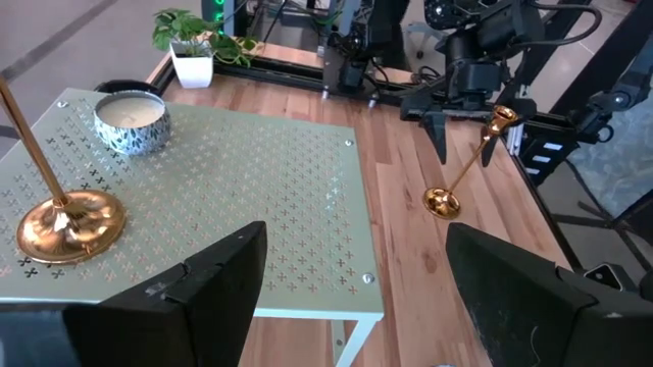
**I want to know the distance between the gripper fingertips and the gold holder near x=71, y=227. (Unit: centimeters) Round it.**
Around 23 centimeters to the gold holder near x=71, y=227.

